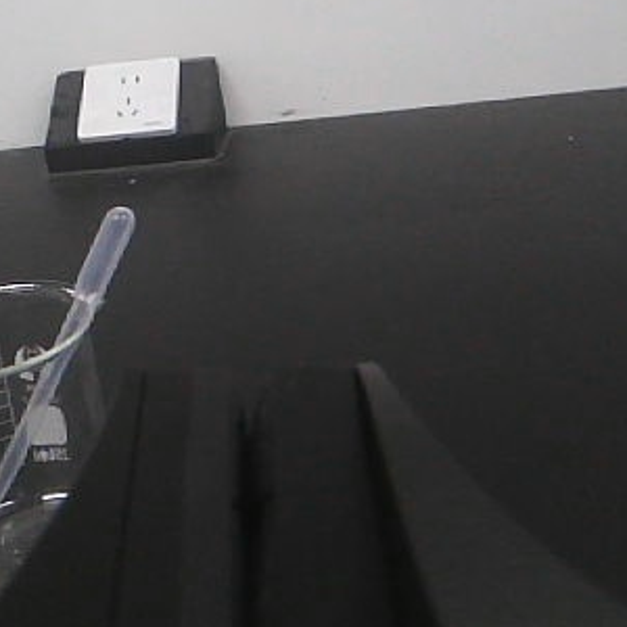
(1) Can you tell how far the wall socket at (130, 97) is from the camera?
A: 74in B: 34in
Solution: B: 34in
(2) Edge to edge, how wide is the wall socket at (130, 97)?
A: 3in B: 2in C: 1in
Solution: A: 3in
